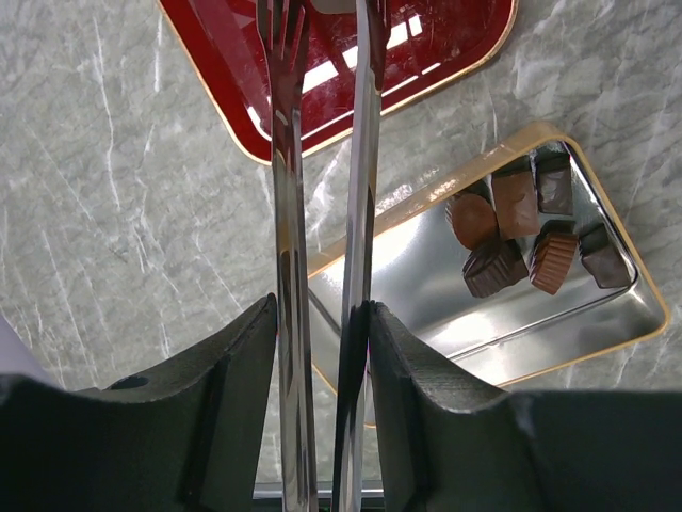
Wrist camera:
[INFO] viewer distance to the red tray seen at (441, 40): 22 centimeters
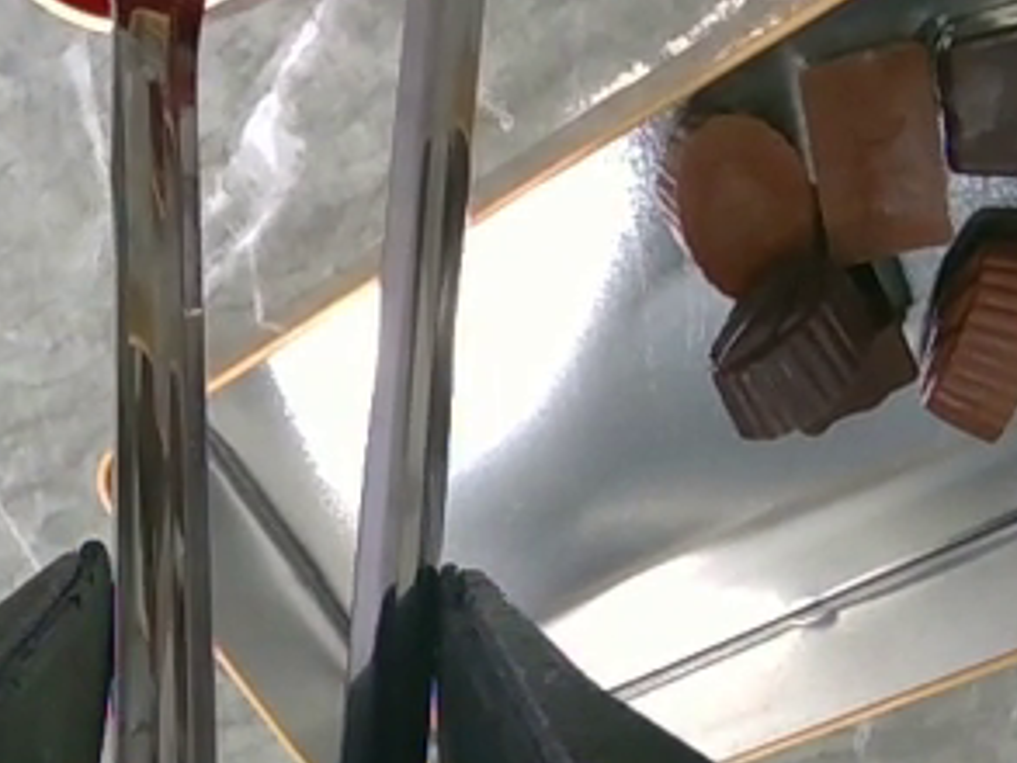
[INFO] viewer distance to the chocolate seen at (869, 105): 23 centimeters
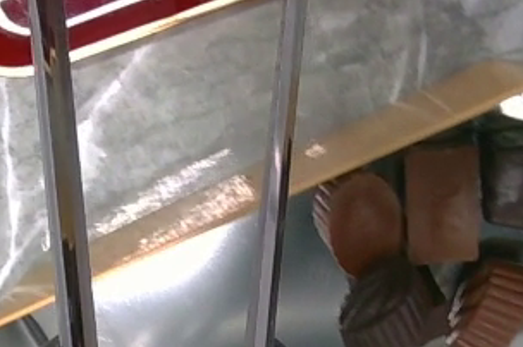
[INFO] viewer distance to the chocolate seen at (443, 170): 20 centimeters
